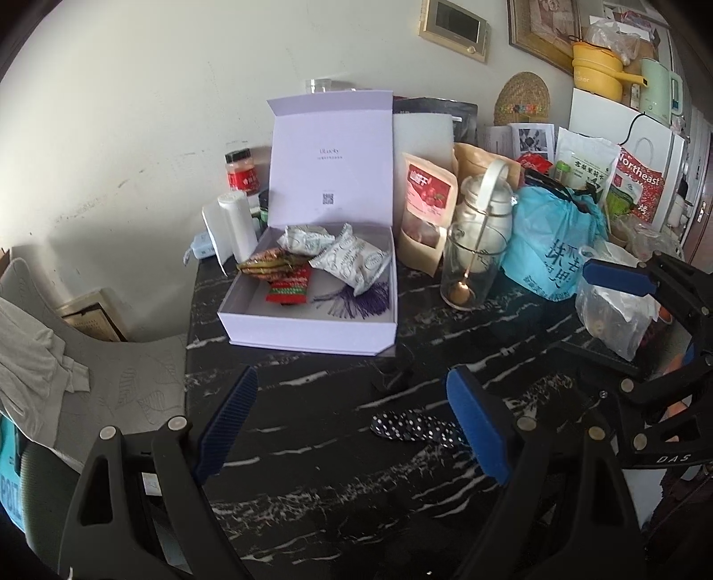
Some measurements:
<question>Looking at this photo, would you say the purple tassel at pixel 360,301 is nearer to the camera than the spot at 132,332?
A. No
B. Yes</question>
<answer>B</answer>
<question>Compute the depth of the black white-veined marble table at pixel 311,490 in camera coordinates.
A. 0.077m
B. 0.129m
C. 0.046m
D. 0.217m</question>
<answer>D</answer>
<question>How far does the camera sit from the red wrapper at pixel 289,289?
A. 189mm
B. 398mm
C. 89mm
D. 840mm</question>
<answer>B</answer>
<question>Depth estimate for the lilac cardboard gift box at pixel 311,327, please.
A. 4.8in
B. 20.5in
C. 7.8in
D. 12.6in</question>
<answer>D</answer>
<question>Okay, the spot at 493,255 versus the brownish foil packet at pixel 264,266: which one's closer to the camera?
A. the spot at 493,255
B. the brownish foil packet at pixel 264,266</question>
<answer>A</answer>
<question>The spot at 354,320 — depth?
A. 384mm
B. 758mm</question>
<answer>A</answer>
